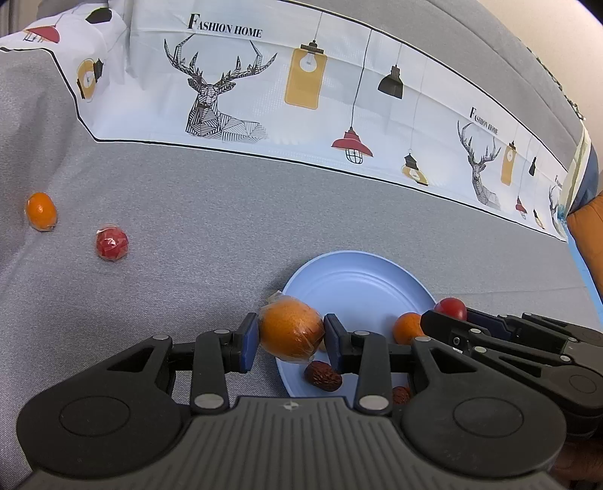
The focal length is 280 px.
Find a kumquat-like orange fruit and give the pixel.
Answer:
(40, 211)

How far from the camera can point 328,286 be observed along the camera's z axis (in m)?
0.28

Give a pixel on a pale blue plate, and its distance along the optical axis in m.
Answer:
[358, 281], 0.293 m

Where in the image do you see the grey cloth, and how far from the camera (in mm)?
(211, 241), 276 mm

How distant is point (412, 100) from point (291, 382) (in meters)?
0.54

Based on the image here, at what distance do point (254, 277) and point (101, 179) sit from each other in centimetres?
22.1

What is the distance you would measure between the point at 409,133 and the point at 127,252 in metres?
0.53

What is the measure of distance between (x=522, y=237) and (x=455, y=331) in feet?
2.10

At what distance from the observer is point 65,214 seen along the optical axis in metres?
0.23

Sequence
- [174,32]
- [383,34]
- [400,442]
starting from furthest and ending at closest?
1. [383,34]
2. [174,32]
3. [400,442]

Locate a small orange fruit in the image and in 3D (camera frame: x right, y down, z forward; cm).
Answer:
[407,328], at (11.3, 7.4, 25.4)

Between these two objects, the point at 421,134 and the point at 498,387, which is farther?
the point at 421,134

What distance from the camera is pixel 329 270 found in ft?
0.92

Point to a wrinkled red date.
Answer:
(323,376)

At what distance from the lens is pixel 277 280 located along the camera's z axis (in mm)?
274

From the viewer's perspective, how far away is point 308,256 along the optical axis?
1.004 feet

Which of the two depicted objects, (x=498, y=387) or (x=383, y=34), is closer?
(x=498, y=387)

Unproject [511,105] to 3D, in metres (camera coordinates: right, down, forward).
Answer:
(0.587, -0.397, 0.501)

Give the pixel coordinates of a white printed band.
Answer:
(302, 94)

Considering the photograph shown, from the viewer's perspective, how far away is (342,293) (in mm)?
280

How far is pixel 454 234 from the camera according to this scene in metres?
0.43

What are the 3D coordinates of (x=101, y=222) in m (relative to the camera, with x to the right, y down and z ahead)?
(-0.200, -0.032, 0.242)

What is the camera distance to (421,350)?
0.279ft
